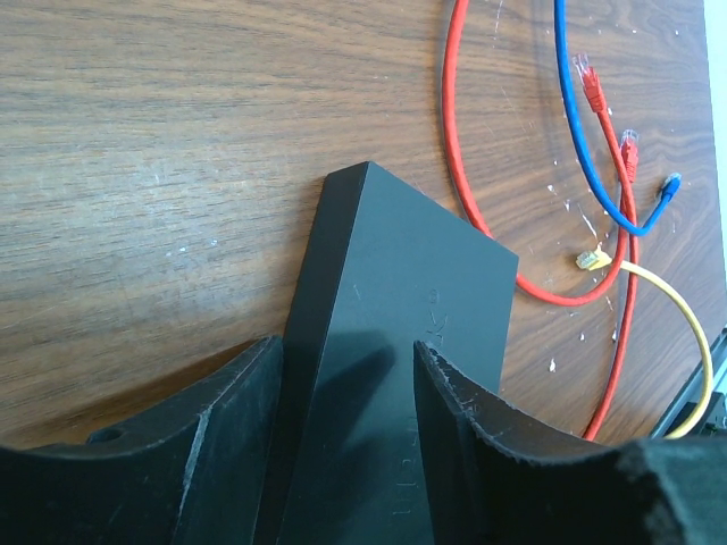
camera range to point 301,234 = 6.3 inches
estimated depth of point 227,149 = 5.6 inches
camera range to the switch @ 409,273 = 6.3 inches
estimated depth of point 666,216 = 17.6 inches
farther from camera (point 309,512 vs point 478,307) = Point 478,307
which farther point 426,496 or point 427,467 = Point 426,496
